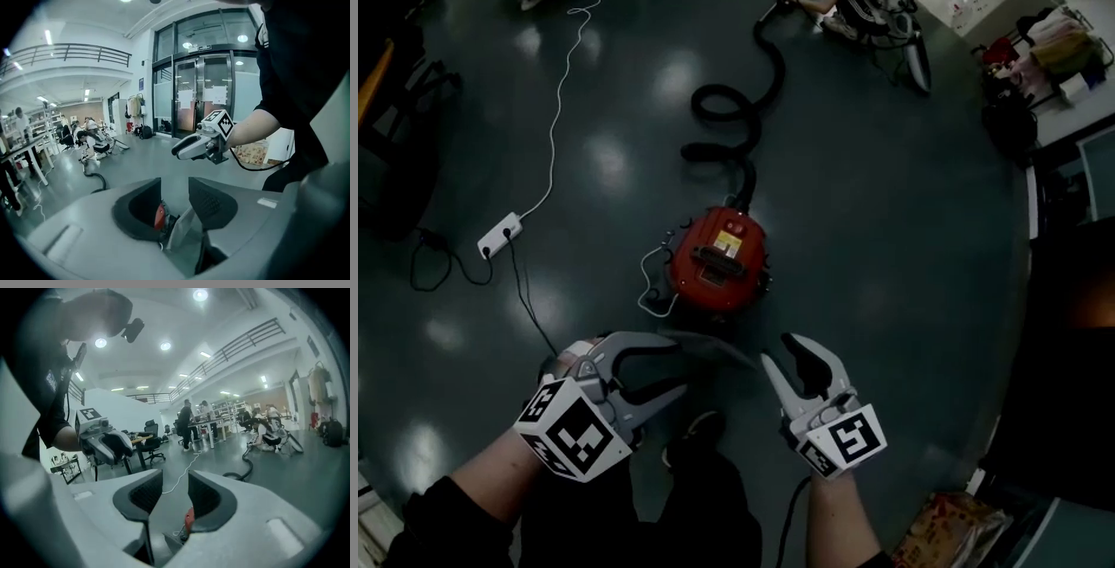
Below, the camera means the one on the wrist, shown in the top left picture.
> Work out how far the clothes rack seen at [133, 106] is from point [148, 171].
about 2.16 meters
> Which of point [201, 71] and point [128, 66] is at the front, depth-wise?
point [201, 71]
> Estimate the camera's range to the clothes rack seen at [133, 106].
about 2.44 meters
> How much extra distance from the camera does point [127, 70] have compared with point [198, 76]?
about 0.66 meters
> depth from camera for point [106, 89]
about 3.99 meters
